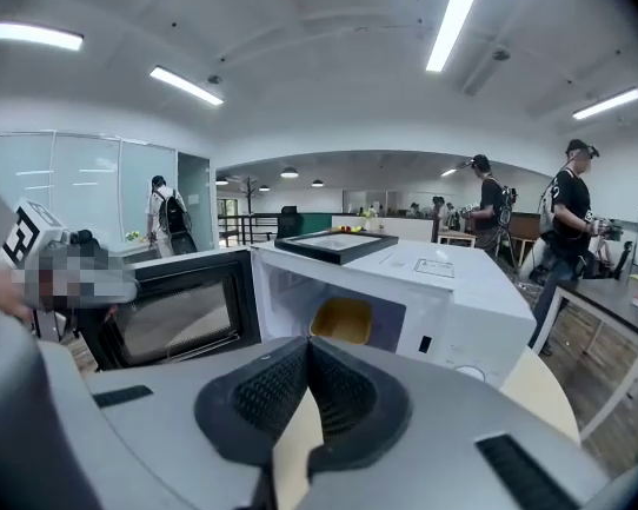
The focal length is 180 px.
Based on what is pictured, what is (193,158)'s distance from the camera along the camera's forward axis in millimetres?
3196

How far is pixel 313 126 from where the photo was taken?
2928 millimetres

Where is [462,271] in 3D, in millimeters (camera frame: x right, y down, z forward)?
(186, 22, 198)

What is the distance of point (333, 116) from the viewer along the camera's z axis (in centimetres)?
278.5

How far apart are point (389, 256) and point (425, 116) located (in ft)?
12.07

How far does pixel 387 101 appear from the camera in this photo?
8.142ft

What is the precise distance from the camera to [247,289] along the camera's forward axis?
35.9cm

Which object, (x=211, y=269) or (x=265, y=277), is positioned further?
(x=265, y=277)

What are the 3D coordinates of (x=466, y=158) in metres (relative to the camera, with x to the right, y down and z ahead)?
(2.642, -1.685, 2.418)

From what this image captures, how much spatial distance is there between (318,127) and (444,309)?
3.69m

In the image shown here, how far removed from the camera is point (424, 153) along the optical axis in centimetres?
260.2

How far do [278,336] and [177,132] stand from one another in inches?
175.36

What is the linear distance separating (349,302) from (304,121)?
12.089 ft

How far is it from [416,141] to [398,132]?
1.134 ft

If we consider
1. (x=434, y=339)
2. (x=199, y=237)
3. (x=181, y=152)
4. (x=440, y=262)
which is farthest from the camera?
(x=199, y=237)

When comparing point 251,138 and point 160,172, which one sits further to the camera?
point 251,138

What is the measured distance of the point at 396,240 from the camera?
35.5 centimetres

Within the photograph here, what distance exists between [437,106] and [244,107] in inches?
155.81

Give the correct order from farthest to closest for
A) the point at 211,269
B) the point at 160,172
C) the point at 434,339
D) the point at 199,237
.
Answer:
the point at 199,237 → the point at 160,172 → the point at 211,269 → the point at 434,339

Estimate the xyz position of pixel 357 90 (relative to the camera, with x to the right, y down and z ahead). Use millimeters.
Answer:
(738, -3024, 2533)

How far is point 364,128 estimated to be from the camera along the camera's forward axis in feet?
8.94

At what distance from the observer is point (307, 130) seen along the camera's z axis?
2971 mm

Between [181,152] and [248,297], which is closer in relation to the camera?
[248,297]
